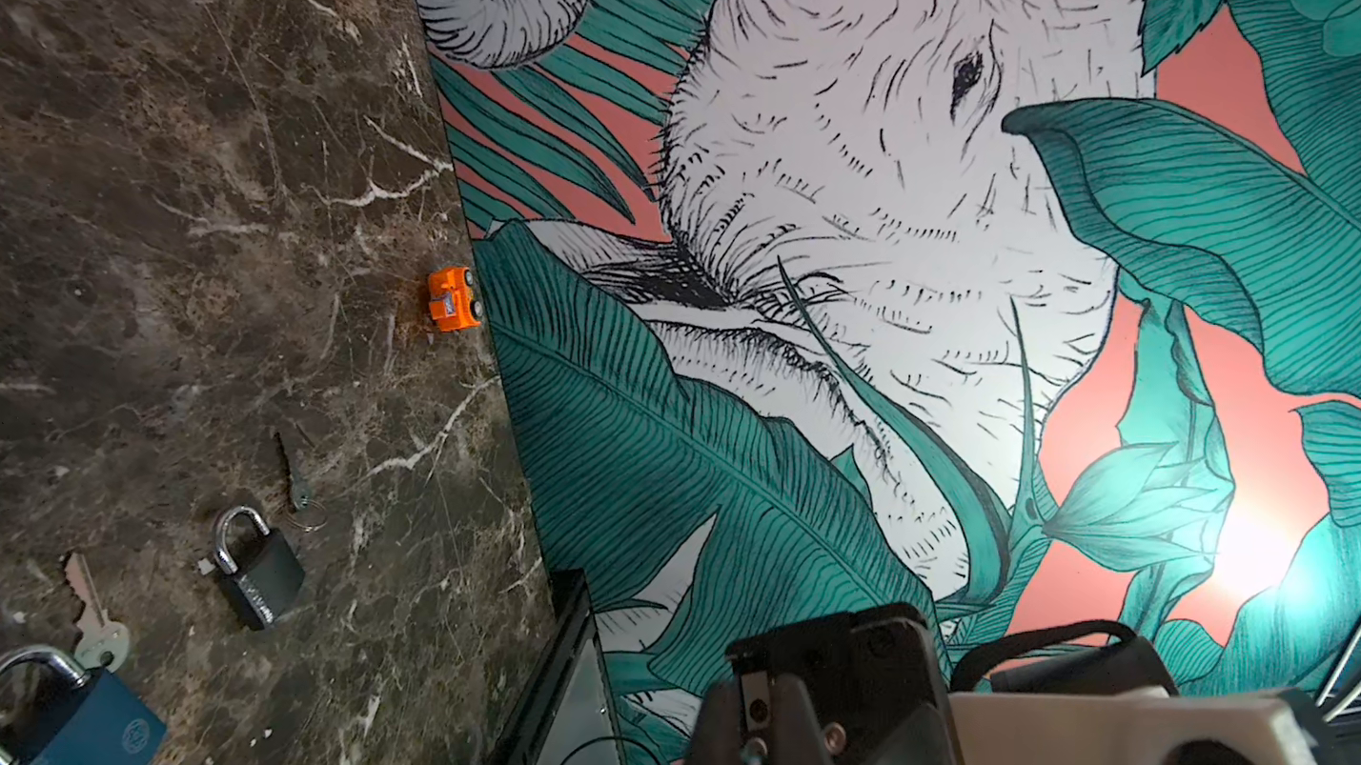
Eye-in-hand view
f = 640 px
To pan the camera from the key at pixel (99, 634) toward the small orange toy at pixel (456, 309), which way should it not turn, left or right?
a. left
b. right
a
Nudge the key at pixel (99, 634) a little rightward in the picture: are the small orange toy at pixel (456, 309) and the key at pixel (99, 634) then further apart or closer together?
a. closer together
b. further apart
a
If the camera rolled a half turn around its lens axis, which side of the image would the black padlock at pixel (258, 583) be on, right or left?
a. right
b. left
a
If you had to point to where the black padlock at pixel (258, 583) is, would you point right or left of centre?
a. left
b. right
a
